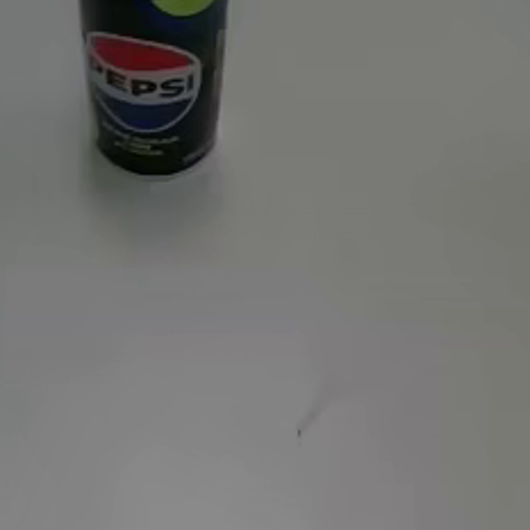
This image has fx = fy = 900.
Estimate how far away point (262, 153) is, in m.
0.37
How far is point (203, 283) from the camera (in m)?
0.33
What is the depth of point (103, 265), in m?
0.33
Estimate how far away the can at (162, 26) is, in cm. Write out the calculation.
True span ~ 4.7 cm
Endpoints: (83, 26), (224, 26)
Span in the image = 224 - 83 = 141 px
Depth = focal length * true span / span in the image = 900 * 4.7 / 141 = 30.0 cm
